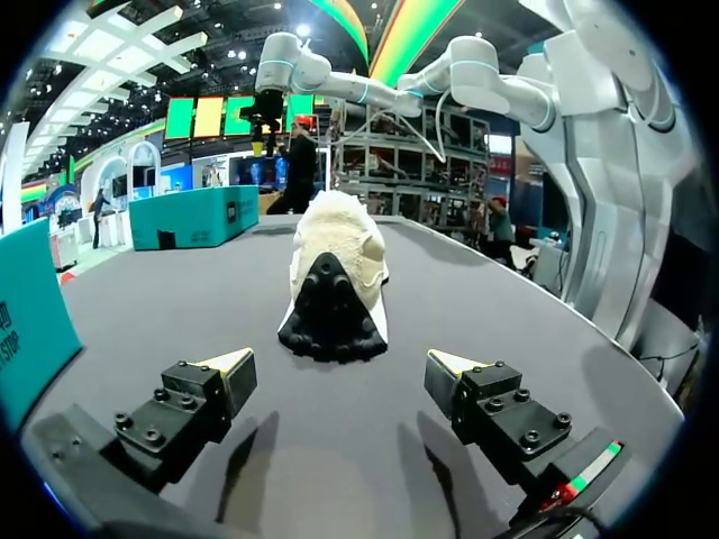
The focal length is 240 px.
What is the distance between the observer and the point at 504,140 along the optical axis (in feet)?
10.249

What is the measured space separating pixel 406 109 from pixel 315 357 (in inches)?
33.51

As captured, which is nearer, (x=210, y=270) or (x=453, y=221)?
(x=210, y=270)

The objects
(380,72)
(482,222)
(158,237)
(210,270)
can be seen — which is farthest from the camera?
(380,72)

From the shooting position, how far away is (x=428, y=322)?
23.0cm

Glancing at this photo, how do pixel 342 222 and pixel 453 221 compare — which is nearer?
pixel 342 222

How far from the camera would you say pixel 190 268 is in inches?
13.90

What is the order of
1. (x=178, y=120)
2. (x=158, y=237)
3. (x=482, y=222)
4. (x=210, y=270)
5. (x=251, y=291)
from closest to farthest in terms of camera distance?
1. (x=251, y=291)
2. (x=210, y=270)
3. (x=158, y=237)
4. (x=482, y=222)
5. (x=178, y=120)

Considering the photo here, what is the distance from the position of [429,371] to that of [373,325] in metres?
0.080

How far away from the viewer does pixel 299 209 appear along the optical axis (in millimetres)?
2653

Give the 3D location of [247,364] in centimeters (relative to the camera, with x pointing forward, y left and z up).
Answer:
(8.8, 4.4, -4.0)

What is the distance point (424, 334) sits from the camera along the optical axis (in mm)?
211

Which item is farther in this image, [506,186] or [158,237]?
[506,186]

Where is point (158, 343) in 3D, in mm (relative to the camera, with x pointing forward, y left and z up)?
(162, 184, -70)

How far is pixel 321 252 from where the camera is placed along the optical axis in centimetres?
15.1

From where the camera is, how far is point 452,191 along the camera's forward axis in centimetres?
251.1

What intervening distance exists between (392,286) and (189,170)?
18.568ft

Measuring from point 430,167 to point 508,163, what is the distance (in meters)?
2.176

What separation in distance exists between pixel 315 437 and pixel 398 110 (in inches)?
35.84

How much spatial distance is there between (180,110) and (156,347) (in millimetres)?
6323

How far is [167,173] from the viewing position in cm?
391.1

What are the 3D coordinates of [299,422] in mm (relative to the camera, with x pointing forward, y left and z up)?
(118, 32, -91)

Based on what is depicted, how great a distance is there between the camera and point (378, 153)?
2304mm
